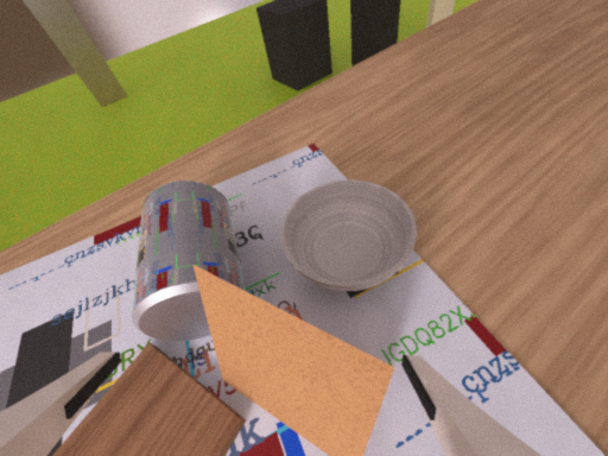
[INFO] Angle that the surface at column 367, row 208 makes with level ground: 52°
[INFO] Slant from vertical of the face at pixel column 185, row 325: 0°
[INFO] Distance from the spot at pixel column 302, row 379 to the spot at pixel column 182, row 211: 14.4 cm
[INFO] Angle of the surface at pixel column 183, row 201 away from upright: 71°
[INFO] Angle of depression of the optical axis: 50°
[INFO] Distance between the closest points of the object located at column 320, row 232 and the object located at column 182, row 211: 3.5 cm
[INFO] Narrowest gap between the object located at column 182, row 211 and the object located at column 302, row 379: 0.9 cm
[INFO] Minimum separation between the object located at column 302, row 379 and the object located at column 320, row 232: 4.5 cm
